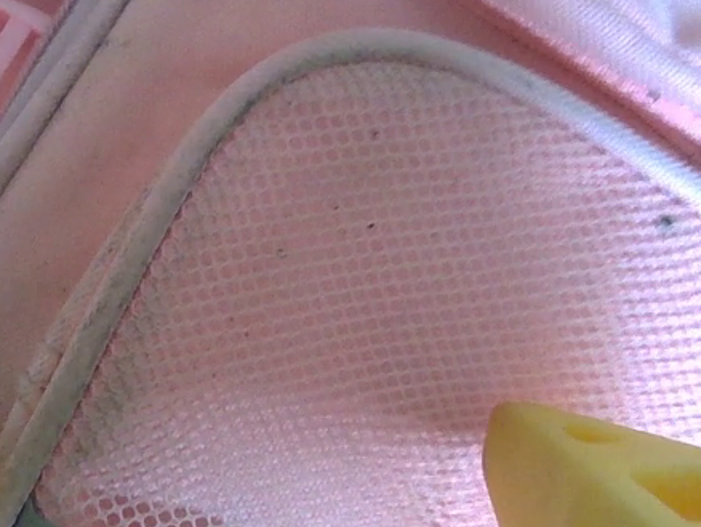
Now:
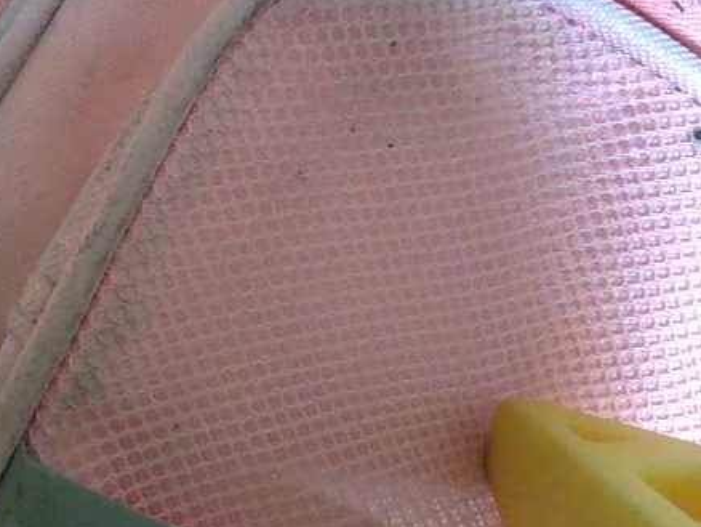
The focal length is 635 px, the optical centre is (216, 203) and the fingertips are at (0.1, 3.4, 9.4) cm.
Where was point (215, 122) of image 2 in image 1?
[207, 208]
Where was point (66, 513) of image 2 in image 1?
out of view
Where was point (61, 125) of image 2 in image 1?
[68, 200]
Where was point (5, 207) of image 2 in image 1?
[16, 273]
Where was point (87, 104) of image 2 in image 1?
[92, 181]
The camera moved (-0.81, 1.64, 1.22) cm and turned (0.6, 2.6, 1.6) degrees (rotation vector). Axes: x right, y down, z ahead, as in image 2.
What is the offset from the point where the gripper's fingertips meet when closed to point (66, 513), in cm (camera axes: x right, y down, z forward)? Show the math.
In image 1: out of view, so can't triangulate
Estimated depth: about 8.0 cm
Right of the camera = (x - centre x) * depth / focal length = (66 - 216) * 8.0 / 635 = -1.9 cm
Down from the camera = (y - centre y) * depth / focal length = (513 - 203) * 8.0 / 635 = 3.9 cm
From the fingertips = (right, down, depth) - fingertips = (-1.9, 3.9, 8.0) - (0.1, 3.4, 9.4) = (-2.0, 0.5, -1.4) cm
Would closing now pinch that exact spot? maybe
